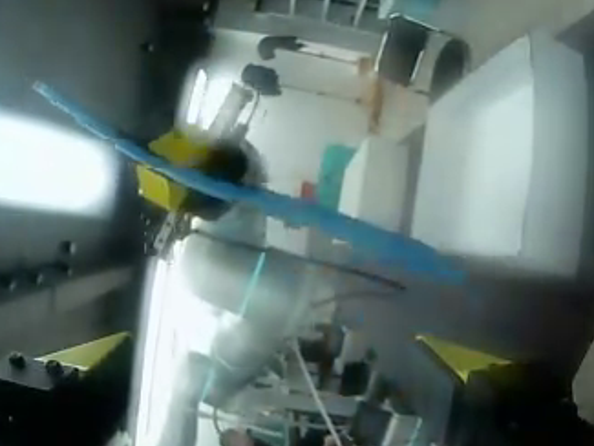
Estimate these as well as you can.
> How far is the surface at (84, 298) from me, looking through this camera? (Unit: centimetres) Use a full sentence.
The distance between the lens and the surface at (84, 298) is 379.5 cm.
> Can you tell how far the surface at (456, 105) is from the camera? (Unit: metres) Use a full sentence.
Looking through the camera, the surface at (456, 105) is about 0.605 m away.
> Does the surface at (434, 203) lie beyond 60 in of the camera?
No
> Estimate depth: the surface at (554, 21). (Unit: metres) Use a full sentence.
The camera sees the surface at (554, 21) at a depth of 1.363 m.
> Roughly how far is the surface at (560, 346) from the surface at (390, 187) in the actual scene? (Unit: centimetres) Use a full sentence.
In the real scene, the surface at (560, 346) and the surface at (390, 187) are separated by 82.1 cm, point to point.
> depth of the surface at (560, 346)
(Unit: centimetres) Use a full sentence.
The surface at (560, 346) lies at roughly 37.1 cm from the camera.
